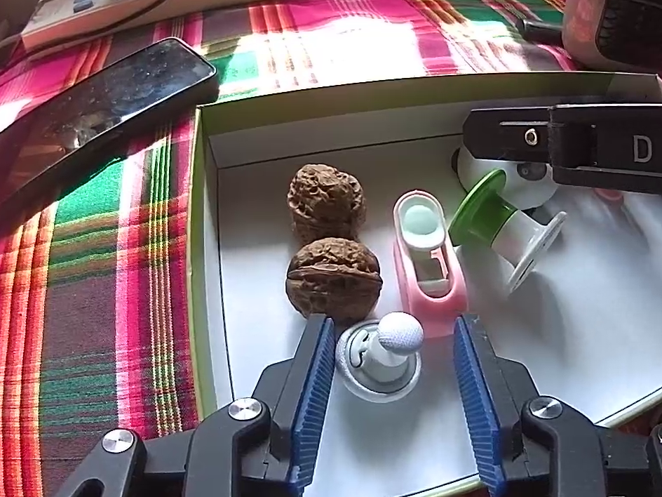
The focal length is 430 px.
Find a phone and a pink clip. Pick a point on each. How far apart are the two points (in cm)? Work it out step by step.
Phone: pixel (47, 149), depth ≈ 16.7 cm
Pink clip: pixel (428, 273), depth ≈ 13.2 cm
Difference across the image ≈ 19.4 cm
Depth difference = 16.7 - 13.2 = 3.5 cm
Total distance = √(difference across the image² + depth difference²) = √(19.4² + 3.5²) = 19.7 cm
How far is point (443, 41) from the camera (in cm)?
27.0
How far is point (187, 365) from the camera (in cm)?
12.6
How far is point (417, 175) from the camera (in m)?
0.185
